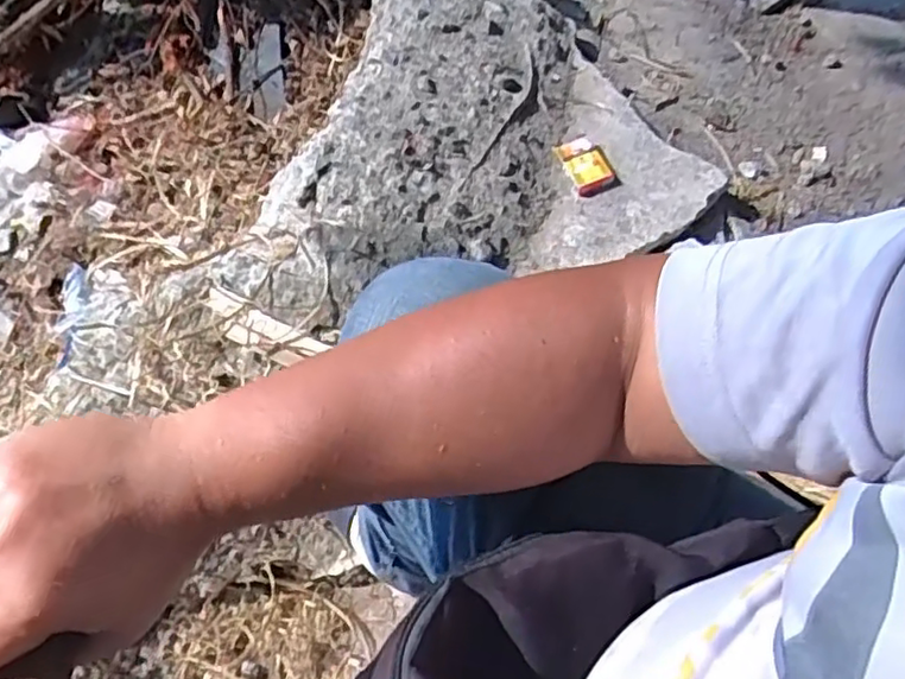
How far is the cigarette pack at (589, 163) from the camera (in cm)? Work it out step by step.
Endpoints: (571, 140), (601, 192)
Physical size ≈ 8.2 cm
Size in pixels = √((601 - 571)² + (192 - 140)²) = 60 px
Focal length ≈ 740 px
Depth = focal length × physical size / size in pixels = 740 × 8.2 / 60 = 101.1 cm
